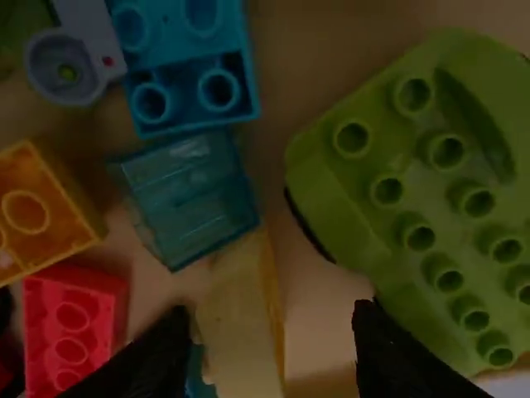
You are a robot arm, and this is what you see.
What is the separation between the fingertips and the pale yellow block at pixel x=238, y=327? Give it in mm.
14 mm.
